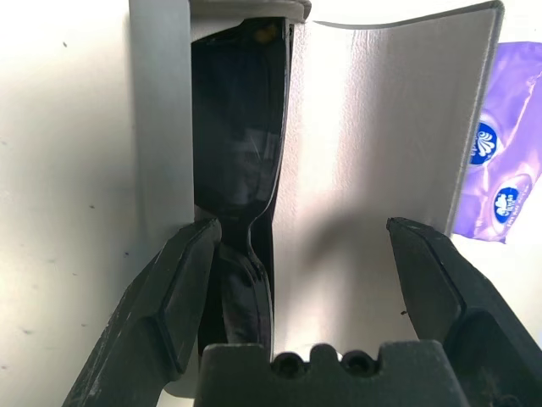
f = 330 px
Q: What depth would a depth sensor at the camera report for the opened lid at (381, 127)?
A. 13.3 centimeters
B. 6.7 centimeters
C. 3.4 centimeters
A: A
Q: Given the surface at (84, 41) and the surface at (345, 127), return the one farther from the camera.
A. the surface at (84, 41)
B. the surface at (345, 127)
A: B
Q: is the camera less than 10 centimeters away from the surface at (478, 169)
A. Yes
B. No
A: B
